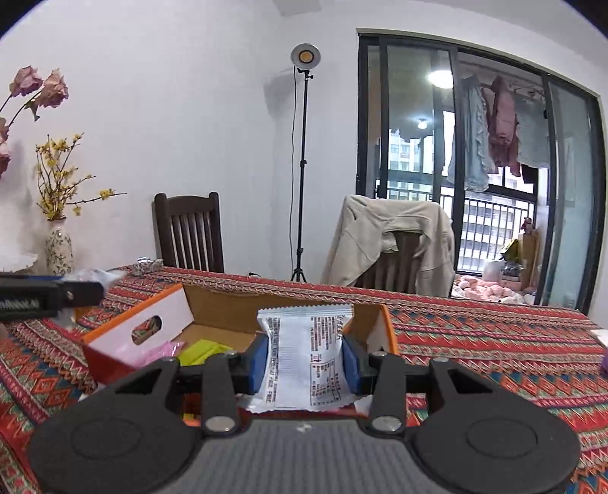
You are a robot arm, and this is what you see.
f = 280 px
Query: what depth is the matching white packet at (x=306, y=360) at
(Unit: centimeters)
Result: 13.1 cm
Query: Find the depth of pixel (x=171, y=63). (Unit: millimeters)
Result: 775 mm
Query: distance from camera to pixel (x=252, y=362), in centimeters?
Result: 10.0 cm
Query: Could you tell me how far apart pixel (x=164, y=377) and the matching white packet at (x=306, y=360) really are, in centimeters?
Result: 7.2 cm
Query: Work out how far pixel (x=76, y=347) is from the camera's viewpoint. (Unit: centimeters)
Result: 32.7 cm
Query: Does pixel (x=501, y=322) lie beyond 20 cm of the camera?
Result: yep
